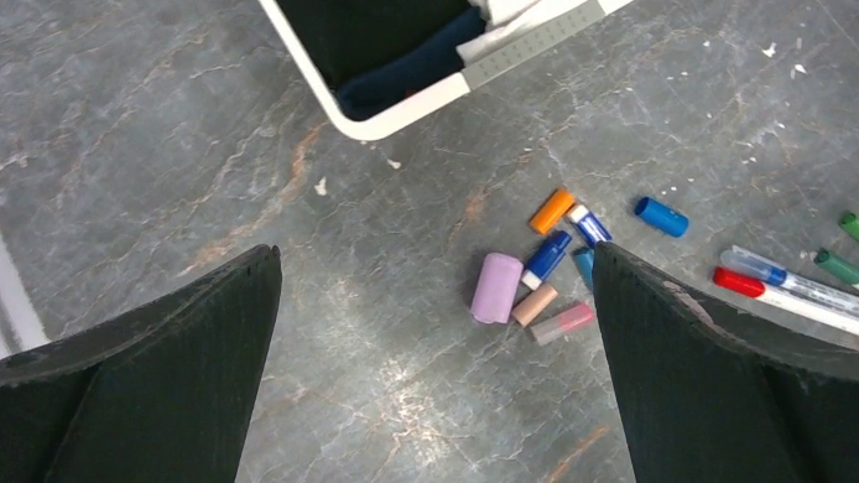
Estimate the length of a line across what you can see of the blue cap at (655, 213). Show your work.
True span ≈ 3.5 cm
Edge pixels: (637, 204), (686, 229)
Span in the image = √((686 - 637)² + (229 - 204)²) = 55 px
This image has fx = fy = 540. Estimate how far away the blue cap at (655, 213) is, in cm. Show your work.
Depth = focal length · true span / span in the image = 540 · 3.5 / 55 = 34.4 cm
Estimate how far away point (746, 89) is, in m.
0.361
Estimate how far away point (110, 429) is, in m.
0.072
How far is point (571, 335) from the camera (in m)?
0.346
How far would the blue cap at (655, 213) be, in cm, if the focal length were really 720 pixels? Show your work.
Depth = focal length · true span / span in the image = 720 · 3.5 / 55 = 45.8 cm
